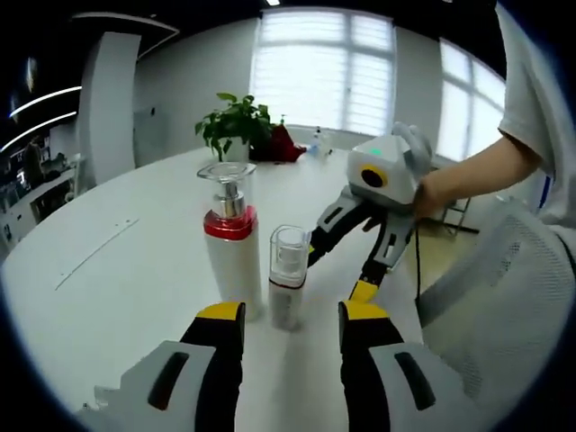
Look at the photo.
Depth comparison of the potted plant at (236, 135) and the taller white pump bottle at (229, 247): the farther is the potted plant.
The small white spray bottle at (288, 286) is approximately 2.9 centimetres in width.
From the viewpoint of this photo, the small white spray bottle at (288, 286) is 14.5 centimetres away.
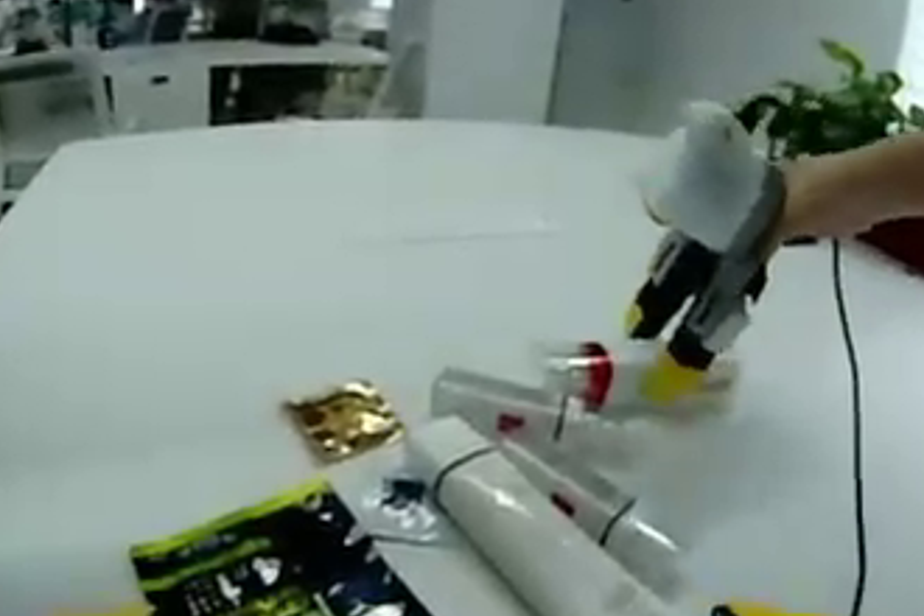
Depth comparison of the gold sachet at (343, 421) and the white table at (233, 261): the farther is the white table.
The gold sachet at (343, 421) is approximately 6.3 centimetres in width.
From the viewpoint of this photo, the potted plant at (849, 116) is 79.6 centimetres away.
